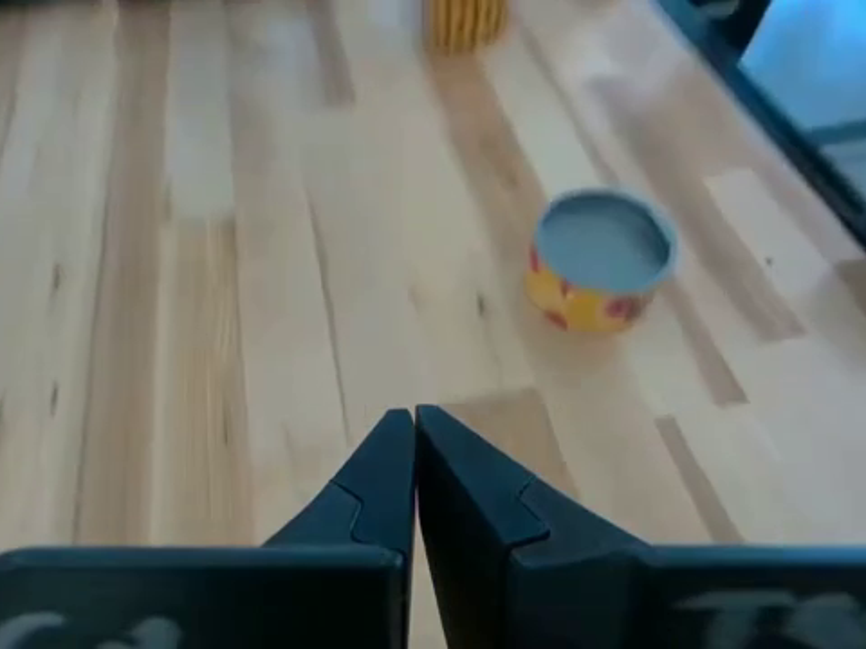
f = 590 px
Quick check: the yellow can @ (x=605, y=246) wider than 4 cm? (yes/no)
yes

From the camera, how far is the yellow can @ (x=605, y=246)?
27.8 cm

